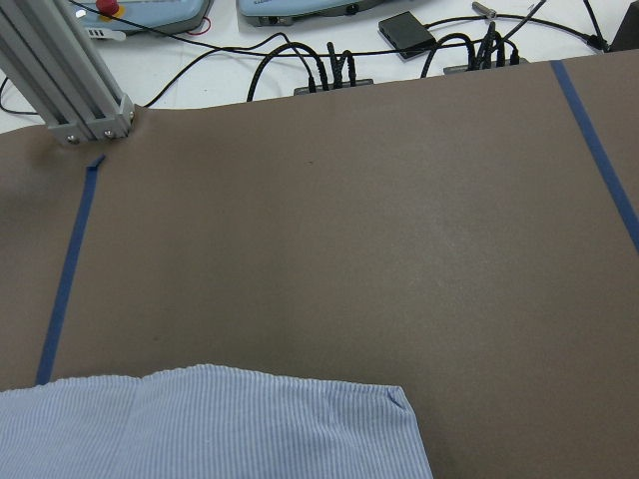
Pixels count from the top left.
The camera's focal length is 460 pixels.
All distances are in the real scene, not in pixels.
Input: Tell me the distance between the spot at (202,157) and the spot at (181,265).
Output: Around 0.102 m.
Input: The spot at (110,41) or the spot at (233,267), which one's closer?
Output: The spot at (233,267), I think.
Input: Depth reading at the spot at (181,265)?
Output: 0.333 m, roughly.
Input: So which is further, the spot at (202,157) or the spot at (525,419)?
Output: I'd go with the spot at (202,157).
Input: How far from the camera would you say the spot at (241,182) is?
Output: About 0.368 m from the camera.
